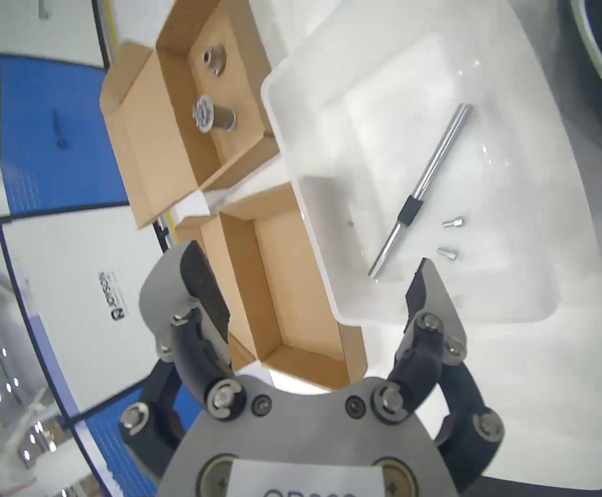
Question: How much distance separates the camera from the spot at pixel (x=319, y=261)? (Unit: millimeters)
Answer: approximately 283 millimeters

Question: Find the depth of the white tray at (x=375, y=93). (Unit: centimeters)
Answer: approximately 26.5 centimeters

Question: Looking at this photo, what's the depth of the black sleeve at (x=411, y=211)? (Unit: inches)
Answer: approximately 10.4 inches

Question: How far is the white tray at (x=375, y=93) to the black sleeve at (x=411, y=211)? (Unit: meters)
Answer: approximately 0.148 meters

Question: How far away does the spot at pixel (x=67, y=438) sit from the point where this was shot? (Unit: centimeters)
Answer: approximately 146.4 centimeters

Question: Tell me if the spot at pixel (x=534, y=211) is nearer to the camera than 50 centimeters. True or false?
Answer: true

